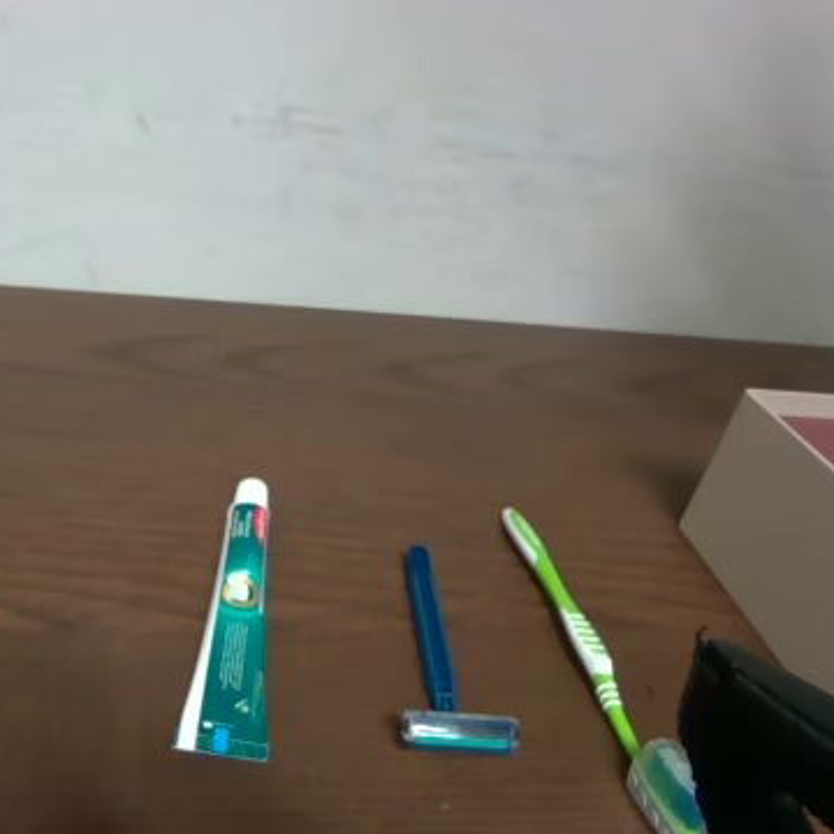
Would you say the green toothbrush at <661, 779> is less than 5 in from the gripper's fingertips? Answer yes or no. no
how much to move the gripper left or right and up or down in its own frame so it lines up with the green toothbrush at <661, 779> 4.9 in to the right / 6.2 in down
